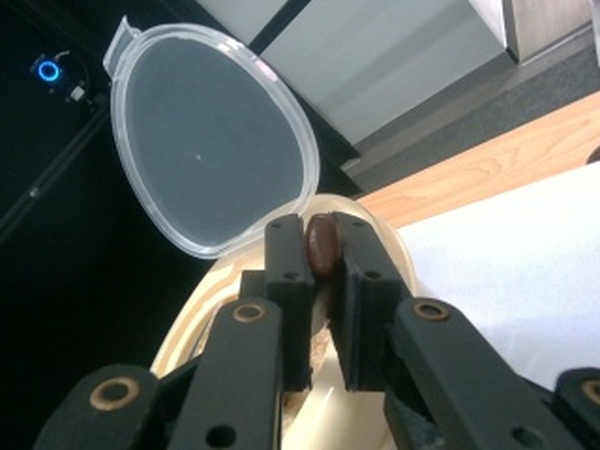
Operator: distance from camera to pixel (550,156)? Reply in plain English.
Robot: Around 35cm.
Operator: Quick one: how much further out is pixel (398,94) than pixel (287,240)? Reply in plain English.
Robot: Pixel (398,94) sits 174cm further back.
Operator: What depth does the camera see pixel (45,405) at? Reply in plain English.
Robot: It's 99cm away.
Operator: Which is nearer in depth, pixel (387,175) or pixel (49,62)? Reply in plain English.
Robot: Pixel (49,62) sits closer.
Operator: dist pixel (45,405) to pixel (398,94)? Reply in plain English.
Robot: Around 172cm, point to point.
